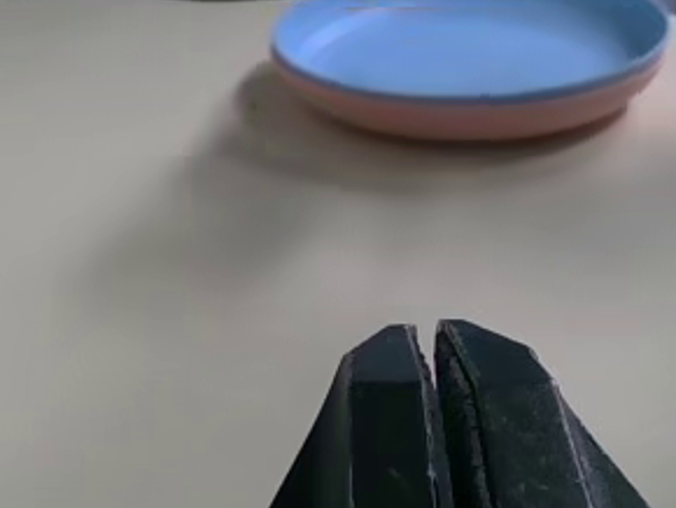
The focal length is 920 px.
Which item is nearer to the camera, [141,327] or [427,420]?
[427,420]

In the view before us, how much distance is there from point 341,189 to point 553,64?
5.94 inches

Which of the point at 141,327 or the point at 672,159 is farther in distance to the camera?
the point at 672,159

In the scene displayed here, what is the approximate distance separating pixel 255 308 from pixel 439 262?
64mm

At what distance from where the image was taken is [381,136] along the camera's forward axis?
1.299ft

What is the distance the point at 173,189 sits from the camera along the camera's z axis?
0.36 metres

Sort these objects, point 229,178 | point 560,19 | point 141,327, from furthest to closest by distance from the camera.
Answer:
1. point 560,19
2. point 229,178
3. point 141,327

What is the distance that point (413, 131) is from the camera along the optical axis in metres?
0.38

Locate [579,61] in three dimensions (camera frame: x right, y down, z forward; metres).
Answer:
(0.116, -0.092, 0.442)

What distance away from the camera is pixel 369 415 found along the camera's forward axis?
0.242 ft

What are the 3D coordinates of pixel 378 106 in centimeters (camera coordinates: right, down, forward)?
(1.7, -6.0, 37.5)

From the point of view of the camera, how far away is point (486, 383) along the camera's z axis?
7.7cm

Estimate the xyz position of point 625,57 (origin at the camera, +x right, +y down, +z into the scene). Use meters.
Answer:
(0.136, -0.093, 0.436)

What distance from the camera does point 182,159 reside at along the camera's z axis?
15.17 inches

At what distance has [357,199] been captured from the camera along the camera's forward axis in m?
0.35

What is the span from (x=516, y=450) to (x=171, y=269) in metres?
0.25

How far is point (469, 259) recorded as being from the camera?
30.9 centimetres

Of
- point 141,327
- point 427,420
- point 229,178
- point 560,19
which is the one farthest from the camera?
point 560,19

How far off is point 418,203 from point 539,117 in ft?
0.22

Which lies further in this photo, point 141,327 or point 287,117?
point 287,117

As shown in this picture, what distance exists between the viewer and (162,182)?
14.52 inches

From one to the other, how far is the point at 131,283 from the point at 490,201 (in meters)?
0.13
